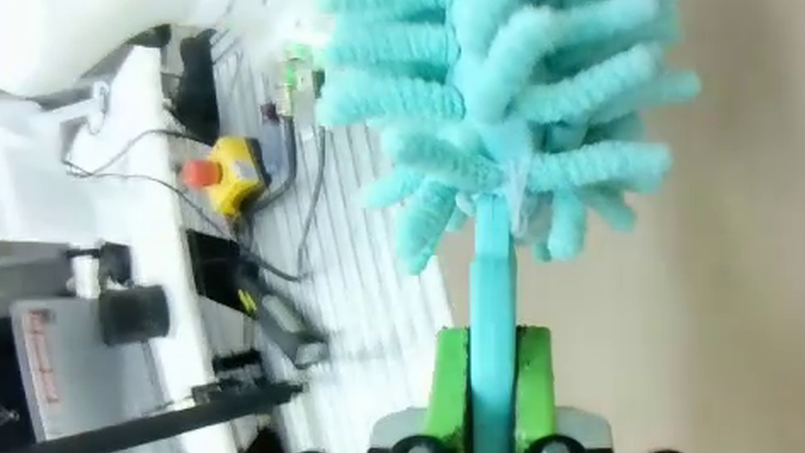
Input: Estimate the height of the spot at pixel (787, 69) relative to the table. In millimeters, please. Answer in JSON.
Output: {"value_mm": 0}
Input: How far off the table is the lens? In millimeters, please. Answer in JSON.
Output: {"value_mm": 292}
